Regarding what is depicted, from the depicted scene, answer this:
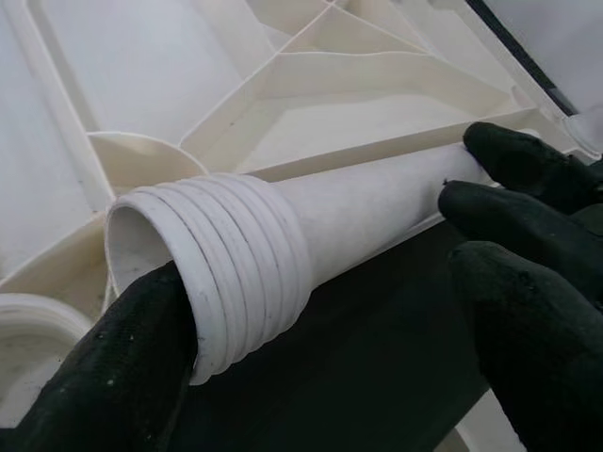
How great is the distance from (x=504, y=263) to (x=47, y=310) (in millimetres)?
110

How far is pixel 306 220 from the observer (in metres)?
0.10

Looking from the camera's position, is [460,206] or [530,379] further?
[460,206]

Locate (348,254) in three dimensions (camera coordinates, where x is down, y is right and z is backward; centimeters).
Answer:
(0.8, 1.3, -11.9)

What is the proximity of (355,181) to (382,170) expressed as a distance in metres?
0.02

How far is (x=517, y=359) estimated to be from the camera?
0.07 m

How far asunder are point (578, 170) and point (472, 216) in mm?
73

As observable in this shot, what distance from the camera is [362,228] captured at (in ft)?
0.40

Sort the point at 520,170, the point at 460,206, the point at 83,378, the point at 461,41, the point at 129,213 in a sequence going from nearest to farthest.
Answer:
1. the point at 83,378
2. the point at 129,213
3. the point at 460,206
4. the point at 520,170
5. the point at 461,41

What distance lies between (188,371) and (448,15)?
0.41 m

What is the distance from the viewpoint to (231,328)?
0.250 feet

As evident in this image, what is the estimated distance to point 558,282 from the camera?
6.9cm

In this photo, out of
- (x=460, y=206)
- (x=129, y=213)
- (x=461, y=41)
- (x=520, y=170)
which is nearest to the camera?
(x=129, y=213)

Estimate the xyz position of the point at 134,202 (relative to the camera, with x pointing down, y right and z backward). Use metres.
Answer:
(-0.005, -0.036, -0.079)

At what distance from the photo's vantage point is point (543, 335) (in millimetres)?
63

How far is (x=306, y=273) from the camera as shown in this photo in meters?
0.09

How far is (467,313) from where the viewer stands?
88 mm

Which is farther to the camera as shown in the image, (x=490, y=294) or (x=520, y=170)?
(x=520, y=170)

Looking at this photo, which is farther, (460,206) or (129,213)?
(460,206)

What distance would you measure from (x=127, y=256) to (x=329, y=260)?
0.05 m

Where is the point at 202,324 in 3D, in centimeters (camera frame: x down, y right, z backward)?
(1.8, -2.0, -7.2)

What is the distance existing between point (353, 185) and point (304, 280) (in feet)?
0.16

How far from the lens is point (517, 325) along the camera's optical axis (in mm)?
68
